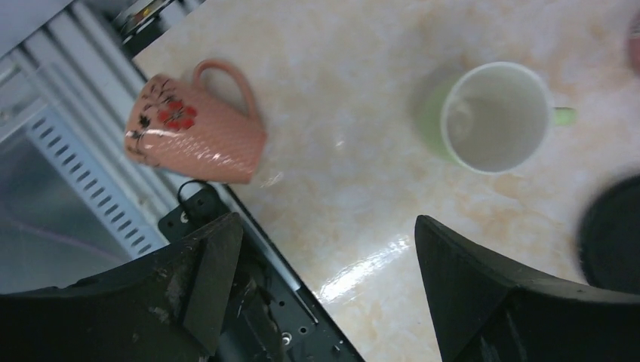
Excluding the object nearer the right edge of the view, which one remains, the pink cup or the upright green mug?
The pink cup.
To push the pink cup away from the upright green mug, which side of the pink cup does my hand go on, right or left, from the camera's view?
Right.
